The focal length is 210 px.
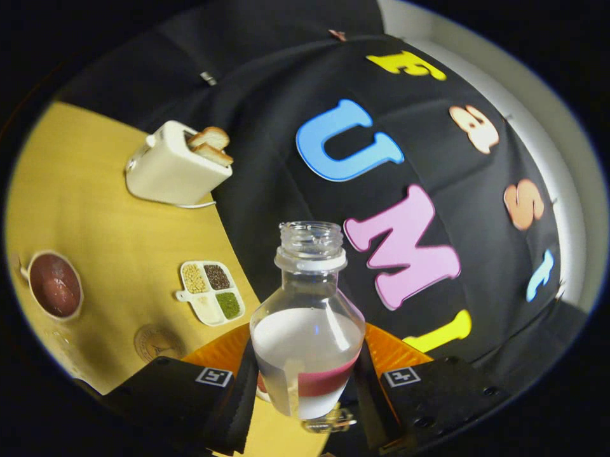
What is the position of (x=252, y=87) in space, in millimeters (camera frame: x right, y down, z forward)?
(-230, -698, 675)

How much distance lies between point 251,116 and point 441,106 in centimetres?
74.4

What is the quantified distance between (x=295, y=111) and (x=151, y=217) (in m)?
0.609

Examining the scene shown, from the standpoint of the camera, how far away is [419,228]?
55.7 centimetres

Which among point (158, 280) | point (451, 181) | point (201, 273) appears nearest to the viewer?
point (158, 280)

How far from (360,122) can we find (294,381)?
74.4 centimetres

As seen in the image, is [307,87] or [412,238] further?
[307,87]

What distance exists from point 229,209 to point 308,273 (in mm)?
646

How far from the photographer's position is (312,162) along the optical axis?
623 mm

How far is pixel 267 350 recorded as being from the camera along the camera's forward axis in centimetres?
8.2

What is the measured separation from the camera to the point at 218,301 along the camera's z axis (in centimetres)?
36.7

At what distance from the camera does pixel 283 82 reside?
65.3 centimetres

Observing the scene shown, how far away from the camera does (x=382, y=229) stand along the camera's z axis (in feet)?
1.899

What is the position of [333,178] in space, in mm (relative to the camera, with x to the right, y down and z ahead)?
(84, -174, 610)

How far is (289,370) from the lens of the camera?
0.075 m

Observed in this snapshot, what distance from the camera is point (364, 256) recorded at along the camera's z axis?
0.586 meters

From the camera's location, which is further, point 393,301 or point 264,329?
point 393,301

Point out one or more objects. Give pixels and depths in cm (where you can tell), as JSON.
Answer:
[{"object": "cup", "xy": [55, 284]}, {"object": "round coaster", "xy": [159, 342], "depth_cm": 20.5}, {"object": "toaster", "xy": [174, 165], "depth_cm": 32.2}]
